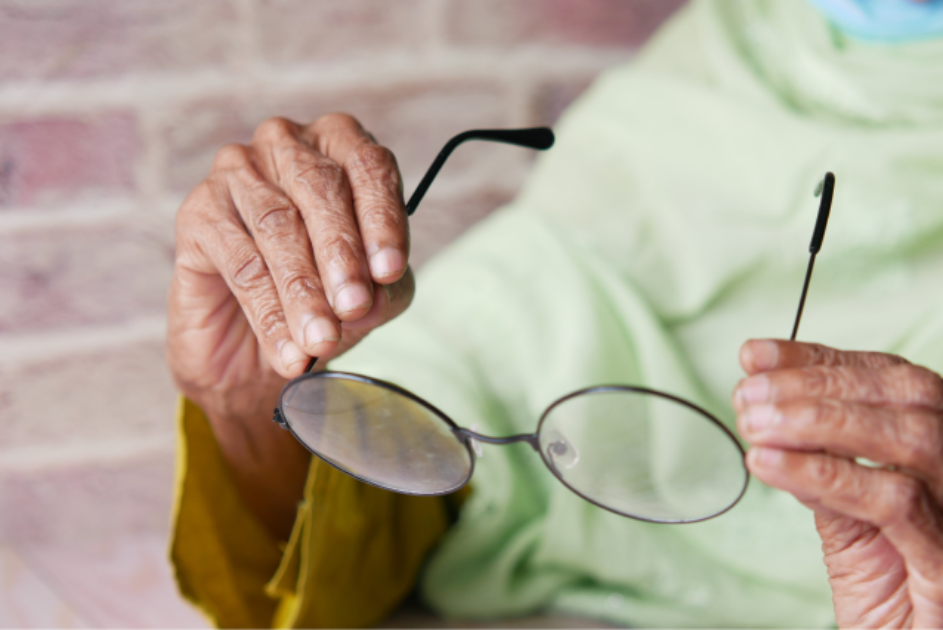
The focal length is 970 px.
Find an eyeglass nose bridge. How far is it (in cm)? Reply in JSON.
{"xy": [500, 441], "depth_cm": 23.0}
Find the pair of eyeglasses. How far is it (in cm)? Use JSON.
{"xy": [562, 438], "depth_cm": 24.2}
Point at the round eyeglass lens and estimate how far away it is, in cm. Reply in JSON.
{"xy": [643, 454], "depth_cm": 26.4}
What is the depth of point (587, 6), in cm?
35.6
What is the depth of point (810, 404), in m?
0.19
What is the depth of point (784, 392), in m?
0.19
